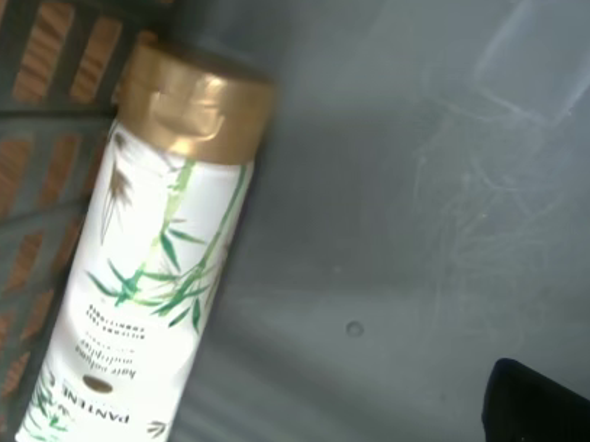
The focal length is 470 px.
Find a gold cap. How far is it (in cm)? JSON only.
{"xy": [196, 100], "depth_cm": 13.9}
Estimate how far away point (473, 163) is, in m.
0.167
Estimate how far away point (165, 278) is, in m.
0.164
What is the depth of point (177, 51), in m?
0.151
